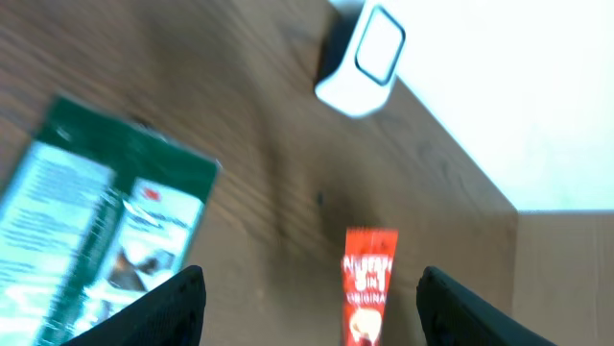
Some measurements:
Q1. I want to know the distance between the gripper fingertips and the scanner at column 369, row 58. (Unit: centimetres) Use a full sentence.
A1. The Euclidean distance from the gripper fingertips to the scanner at column 369, row 58 is 34.8 centimeters.

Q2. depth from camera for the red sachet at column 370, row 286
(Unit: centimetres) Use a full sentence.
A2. The red sachet at column 370, row 286 sits 17.2 centimeters from the camera.

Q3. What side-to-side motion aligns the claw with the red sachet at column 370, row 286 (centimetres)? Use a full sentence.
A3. The sideways correction needed to align the end effector with the red sachet at column 370, row 286 is 3.5 centimeters right.

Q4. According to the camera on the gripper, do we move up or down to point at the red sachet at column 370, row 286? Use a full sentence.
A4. To point straight at the red sachet at column 370, row 286, the robot's hand shifts in its camera picture down.

